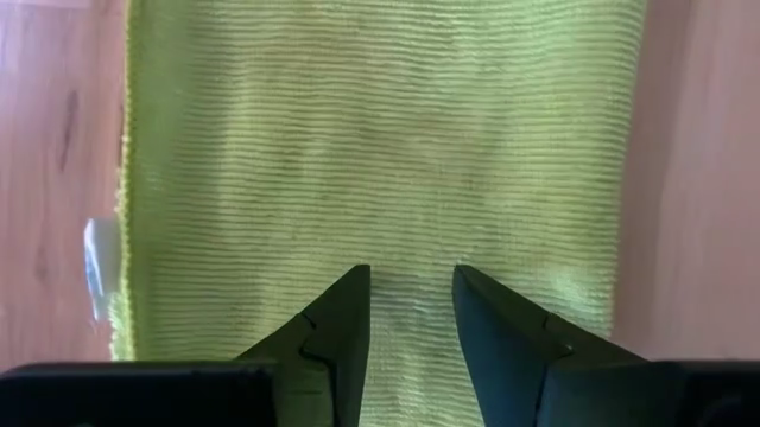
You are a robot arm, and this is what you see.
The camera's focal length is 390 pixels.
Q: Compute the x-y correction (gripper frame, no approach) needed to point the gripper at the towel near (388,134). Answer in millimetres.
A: 8 to the left; 40 up
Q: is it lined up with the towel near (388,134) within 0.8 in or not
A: No
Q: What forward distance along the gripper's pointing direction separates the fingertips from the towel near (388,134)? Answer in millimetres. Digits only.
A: 15
